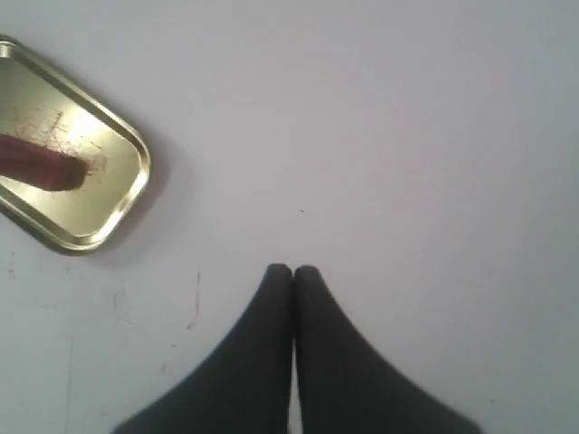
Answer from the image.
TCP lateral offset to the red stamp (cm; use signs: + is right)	-14.3
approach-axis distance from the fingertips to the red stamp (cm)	15.1
